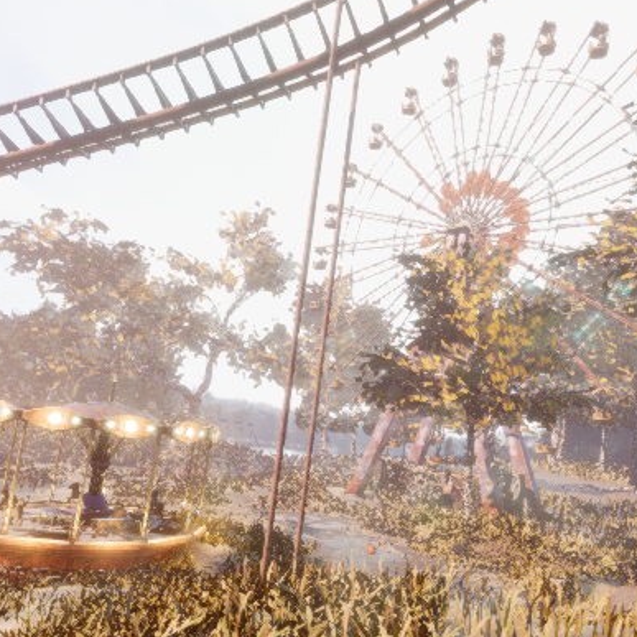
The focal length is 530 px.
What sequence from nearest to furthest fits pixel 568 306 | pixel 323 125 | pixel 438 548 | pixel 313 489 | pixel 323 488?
pixel 323 125, pixel 438 548, pixel 568 306, pixel 313 489, pixel 323 488

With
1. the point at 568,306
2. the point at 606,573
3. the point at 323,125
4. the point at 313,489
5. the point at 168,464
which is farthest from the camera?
the point at 168,464

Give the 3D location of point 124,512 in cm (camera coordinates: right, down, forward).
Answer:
(-609, 627, 1673)

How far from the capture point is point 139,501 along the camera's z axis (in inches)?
1238

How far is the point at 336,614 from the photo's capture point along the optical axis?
1082cm

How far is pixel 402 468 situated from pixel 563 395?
87.1 feet

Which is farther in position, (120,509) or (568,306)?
(568,306)

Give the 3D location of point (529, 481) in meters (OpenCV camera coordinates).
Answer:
(19.63, 15.27, 45.86)

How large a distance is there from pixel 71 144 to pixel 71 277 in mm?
46610

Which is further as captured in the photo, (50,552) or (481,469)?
(481,469)

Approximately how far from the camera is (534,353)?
3095cm

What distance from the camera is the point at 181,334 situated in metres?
67.9

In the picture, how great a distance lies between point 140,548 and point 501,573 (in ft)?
56.7

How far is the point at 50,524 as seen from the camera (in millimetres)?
17689

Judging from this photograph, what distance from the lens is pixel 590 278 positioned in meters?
70.7

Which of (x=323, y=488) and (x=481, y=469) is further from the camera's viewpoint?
(x=323, y=488)

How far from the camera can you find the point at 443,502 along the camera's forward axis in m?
49.8

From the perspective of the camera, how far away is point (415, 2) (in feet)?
50.8

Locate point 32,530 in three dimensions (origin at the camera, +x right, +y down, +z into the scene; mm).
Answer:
(-8881, 6764, 16690)

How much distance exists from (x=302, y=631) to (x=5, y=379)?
86927 millimetres

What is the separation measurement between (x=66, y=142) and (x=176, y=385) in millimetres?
52391

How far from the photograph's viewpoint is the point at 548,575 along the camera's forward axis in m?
21.0

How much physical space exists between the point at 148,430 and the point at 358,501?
32274 mm
